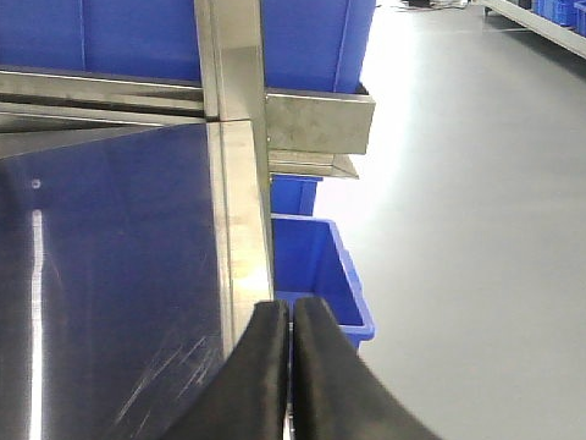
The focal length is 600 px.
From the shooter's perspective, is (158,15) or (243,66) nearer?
(243,66)

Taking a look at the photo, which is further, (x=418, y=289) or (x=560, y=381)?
(x=418, y=289)

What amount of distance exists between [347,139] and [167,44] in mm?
238

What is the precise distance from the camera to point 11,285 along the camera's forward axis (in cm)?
38.8

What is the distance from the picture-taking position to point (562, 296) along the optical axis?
63.95 inches

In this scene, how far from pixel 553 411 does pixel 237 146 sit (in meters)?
1.05

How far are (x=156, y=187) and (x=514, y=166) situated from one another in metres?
2.02

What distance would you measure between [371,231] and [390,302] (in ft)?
1.15

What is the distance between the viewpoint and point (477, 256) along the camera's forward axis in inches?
70.26

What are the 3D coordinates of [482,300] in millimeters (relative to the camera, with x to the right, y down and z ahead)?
(499, 210, 1616)

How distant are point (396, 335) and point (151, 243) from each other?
1156 mm

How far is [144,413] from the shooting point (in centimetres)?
30.0

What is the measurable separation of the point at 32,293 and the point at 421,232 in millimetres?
1621

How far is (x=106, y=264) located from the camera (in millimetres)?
410

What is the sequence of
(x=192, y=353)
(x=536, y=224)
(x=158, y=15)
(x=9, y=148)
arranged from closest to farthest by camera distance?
(x=192, y=353)
(x=9, y=148)
(x=158, y=15)
(x=536, y=224)

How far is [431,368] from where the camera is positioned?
140.9 centimetres

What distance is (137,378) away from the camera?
0.32 meters

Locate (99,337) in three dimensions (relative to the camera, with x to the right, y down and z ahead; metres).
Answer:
(-0.110, 0.067, 0.347)

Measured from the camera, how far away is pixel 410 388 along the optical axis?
1.36 metres

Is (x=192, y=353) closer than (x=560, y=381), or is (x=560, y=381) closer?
(x=192, y=353)

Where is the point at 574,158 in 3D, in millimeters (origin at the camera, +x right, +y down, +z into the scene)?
(1074, -237, 2331)

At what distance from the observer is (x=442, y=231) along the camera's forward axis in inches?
74.98

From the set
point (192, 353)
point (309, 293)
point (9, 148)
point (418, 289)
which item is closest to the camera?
point (192, 353)
